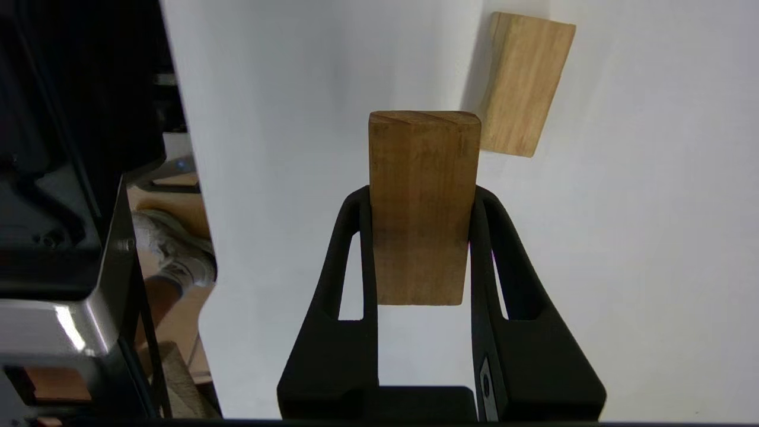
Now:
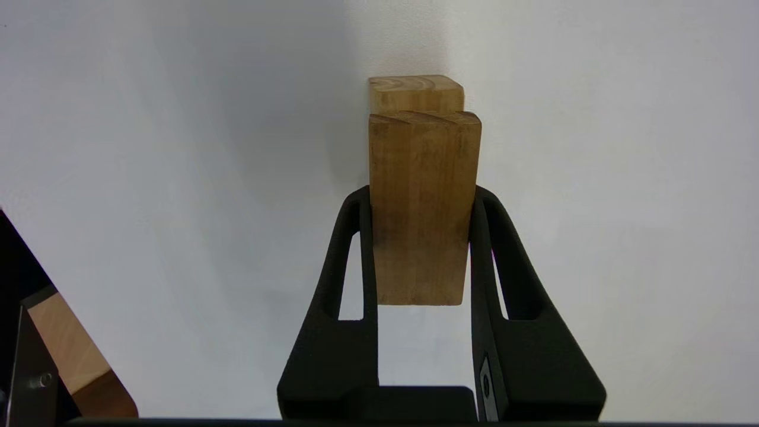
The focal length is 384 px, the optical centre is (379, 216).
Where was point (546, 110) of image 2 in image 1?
[593, 86]
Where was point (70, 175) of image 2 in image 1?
[205, 68]
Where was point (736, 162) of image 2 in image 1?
[741, 162]
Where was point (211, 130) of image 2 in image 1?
[324, 52]
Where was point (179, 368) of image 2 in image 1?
[243, 256]
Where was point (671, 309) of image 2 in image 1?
[663, 286]
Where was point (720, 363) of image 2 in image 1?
[695, 345]
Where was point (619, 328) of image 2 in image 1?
[615, 295]
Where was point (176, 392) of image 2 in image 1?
[234, 278]
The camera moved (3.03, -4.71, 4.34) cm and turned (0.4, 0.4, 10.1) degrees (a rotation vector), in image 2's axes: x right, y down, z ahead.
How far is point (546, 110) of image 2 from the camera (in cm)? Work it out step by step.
In image 1: (593, 86)
Lens distortion: small
With the camera's turn undone = (593, 86) rotated by (-0.4, -0.4, -10.1) degrees = (563, 54)
Parallax in y = 54 - 110 = -56 px
Pixels from centre = 54 - 216 = -162 px
Depth = (focal length · move down - pixels from centre · move ahead) / parallax = (384 · (-4.71) - (-162) · 4.34) / (-56) = (-1808.64 - (-703.08)) / (-56) = -1105.56 / (-56) = 19.7 cm
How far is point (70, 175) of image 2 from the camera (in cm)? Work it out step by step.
In image 1: (205, 68)
Lens distortion: small
With the camera's turn undone = (205, 68) rotated by (-0.4, -0.4, -10.1) degrees = (179, 104)
Parallax in x = 179 - 70 = 109 px
Pixels from centre = 179 - 379 = -200 px
Depth = (focal length · move right - pixels from centre · move ahead) / parallax = (384 · 3.03 - (-200) · 4.34) / 109 = (1163.52 - (-868)) / 109 = 2031.52 / 109 = 18.6 cm
